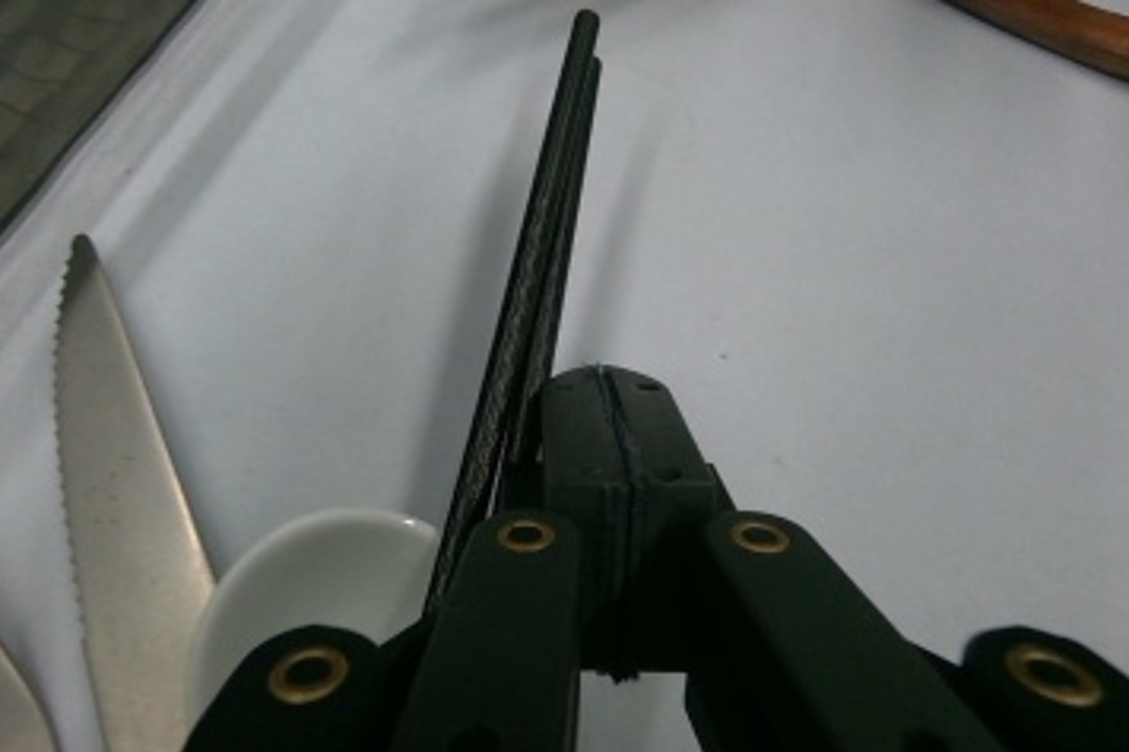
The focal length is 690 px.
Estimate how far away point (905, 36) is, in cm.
16.9
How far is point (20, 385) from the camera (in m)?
0.122
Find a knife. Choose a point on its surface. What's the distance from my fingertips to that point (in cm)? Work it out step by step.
Where the fingertips would meet: pixel (597, 426), depth ~ 11.4 cm
Knife: pixel (144, 572), depth ~ 10.4 cm
Forward = object depth - fingertip depth = 10.4 - 11.4 = -1.0 cm
Right of the fingertips ~ -7.0 cm
Down from the fingertips ~ 2.2 cm
Total distance = sqrt(forward**2 + right**2 + down**2) = sqrt((-1.0)**2 + (-7.0)**2 + 2.2**2) = 7.4 cm
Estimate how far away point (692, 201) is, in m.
0.145
